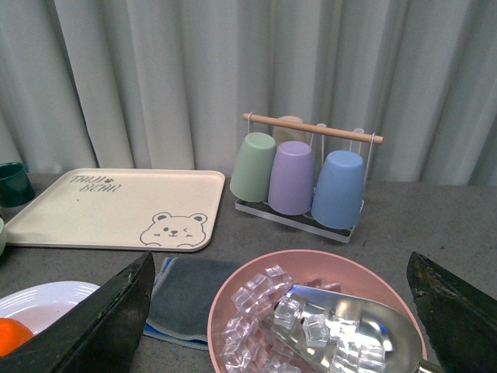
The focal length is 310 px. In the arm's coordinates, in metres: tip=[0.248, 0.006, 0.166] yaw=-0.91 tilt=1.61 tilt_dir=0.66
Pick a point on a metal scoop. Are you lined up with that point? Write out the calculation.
Metal scoop: at (311, 318)
Spot straight below the gripper: below the image
Offset right in the image ≈ 0.049 m
Offset up in the image ≈ 0.138 m
Image right, in the arm's axes = (cos(yaw), sin(yaw)) = (cos(-0.91), sin(-0.91)) = (0.614, -0.790)
Image up, in the arm's axes = (-sin(yaw), cos(yaw)) = (0.790, 0.614)
Move = offset right × image right + offset up × image up = 0.049 × (0.614, -0.790) + 0.138 × (0.790, 0.614) = (0.139, 0.046) m
New position = tip + move = (0.248, 0.006) + (0.139, 0.046) = (0.387, 0.052) m
Distance to move = √(0.139² + 0.046²) = 0.146 m
Lined up (within 0.02 m)? 0.146 ≥ 0.02, so no
